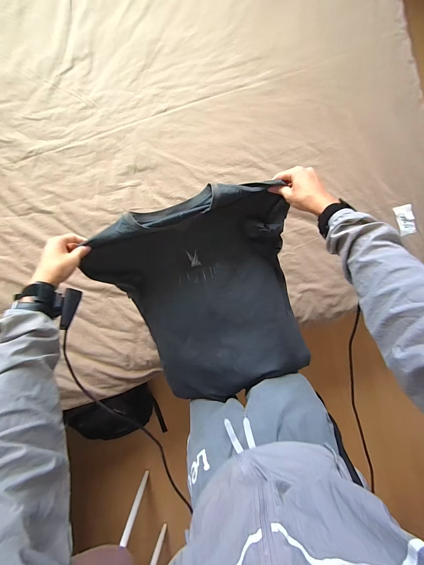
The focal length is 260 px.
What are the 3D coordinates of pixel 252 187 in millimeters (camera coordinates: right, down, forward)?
(81, -191, 524)

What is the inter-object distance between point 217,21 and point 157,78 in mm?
244

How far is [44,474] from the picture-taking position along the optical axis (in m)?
0.29

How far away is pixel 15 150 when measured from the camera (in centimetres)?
83.1

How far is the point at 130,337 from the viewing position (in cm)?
86.5

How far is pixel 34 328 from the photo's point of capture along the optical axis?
376 millimetres

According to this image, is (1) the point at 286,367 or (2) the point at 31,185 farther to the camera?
(2) the point at 31,185

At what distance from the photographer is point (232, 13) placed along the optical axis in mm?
785

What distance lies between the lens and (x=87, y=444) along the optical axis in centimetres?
131.6

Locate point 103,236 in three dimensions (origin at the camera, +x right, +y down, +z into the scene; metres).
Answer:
(-0.219, -0.094, 0.525)

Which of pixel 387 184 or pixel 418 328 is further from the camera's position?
pixel 387 184

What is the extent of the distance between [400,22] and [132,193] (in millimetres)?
983

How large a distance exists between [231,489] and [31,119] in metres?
1.09

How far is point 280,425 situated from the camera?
556 mm

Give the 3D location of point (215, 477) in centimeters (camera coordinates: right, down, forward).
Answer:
(0.8, 38.8, 51.7)

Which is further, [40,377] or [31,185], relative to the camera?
[31,185]

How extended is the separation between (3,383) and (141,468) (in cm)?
140.2

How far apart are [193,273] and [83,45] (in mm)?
794

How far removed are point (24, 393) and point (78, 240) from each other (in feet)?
0.99

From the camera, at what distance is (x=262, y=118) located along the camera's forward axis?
2.691ft

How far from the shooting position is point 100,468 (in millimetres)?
1338

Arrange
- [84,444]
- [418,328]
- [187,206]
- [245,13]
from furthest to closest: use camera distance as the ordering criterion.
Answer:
[84,444]
[245,13]
[187,206]
[418,328]

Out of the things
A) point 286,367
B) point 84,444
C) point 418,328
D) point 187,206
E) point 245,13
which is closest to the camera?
point 418,328
